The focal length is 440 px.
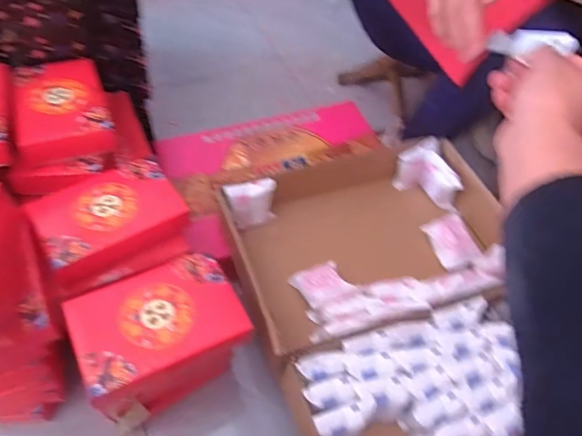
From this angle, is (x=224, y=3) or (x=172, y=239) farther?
(x=224, y=3)

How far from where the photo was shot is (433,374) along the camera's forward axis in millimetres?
593

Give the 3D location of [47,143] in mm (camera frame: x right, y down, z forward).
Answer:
(-352, -108, 617)

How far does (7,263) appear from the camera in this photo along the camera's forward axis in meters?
0.501

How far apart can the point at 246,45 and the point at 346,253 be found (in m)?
0.807

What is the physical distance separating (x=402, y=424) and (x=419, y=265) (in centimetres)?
35.2

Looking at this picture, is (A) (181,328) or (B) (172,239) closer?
(A) (181,328)

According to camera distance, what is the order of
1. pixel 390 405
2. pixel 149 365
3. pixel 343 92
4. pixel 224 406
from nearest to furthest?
pixel 149 365
pixel 390 405
pixel 224 406
pixel 343 92

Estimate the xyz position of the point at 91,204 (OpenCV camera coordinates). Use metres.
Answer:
(-0.283, -0.020, 0.605)

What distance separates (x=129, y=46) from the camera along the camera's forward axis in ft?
2.524

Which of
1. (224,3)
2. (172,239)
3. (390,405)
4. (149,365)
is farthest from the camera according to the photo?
(224,3)

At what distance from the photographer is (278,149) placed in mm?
931

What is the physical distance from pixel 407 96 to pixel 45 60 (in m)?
0.787

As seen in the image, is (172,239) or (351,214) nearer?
(172,239)

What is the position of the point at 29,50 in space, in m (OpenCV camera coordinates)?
(-0.432, -0.276, 0.704)

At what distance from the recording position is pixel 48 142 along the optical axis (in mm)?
617

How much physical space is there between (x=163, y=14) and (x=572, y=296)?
1.415m

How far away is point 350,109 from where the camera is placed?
1.017m

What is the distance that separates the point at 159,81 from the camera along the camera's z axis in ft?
3.651

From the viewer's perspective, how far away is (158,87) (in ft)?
3.650

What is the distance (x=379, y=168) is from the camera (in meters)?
0.875

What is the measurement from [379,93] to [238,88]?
382 millimetres

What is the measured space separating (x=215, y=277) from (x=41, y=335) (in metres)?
0.223
